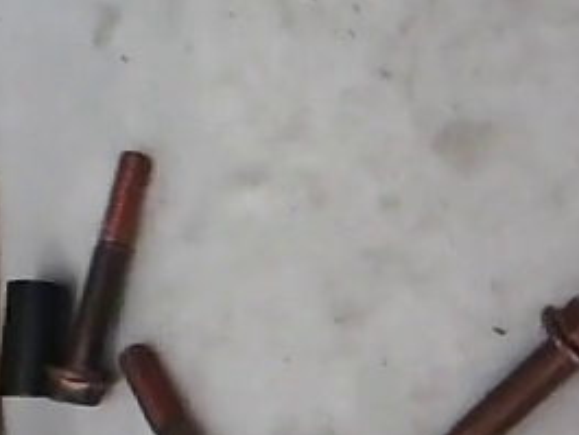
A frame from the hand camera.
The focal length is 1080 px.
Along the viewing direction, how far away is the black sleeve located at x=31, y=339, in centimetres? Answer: roughly 31.7 cm
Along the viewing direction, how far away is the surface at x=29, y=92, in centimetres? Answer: roughly 35.6 cm
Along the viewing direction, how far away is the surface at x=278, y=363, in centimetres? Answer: roughly 28.6 cm
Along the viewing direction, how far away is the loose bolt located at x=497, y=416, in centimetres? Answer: roughly 23.9 cm
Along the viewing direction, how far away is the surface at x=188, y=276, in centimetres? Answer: roughly 30.7 cm
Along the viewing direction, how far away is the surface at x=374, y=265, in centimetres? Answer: roughly 27.4 cm
